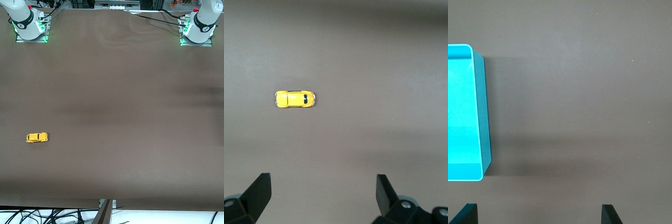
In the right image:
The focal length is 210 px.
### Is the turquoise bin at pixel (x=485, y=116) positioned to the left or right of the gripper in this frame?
For the turquoise bin at pixel (x=485, y=116), it's left.

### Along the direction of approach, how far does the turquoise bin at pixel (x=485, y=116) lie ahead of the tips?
Estimated 402 mm.

